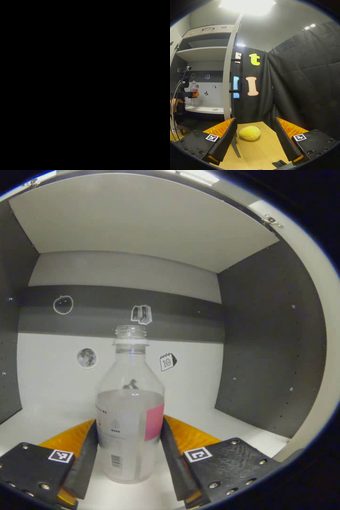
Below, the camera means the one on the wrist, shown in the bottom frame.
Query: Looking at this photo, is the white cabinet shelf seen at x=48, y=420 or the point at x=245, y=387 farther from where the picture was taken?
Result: The point at x=245, y=387 is further away.
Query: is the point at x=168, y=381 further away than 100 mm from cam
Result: Yep
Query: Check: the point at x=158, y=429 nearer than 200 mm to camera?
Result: Yep
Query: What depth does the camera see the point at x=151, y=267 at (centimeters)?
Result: About 32.2 cm.
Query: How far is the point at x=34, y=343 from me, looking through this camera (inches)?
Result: Around 7.9 in.
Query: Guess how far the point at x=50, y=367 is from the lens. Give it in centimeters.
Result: 21.8 cm, roughly.
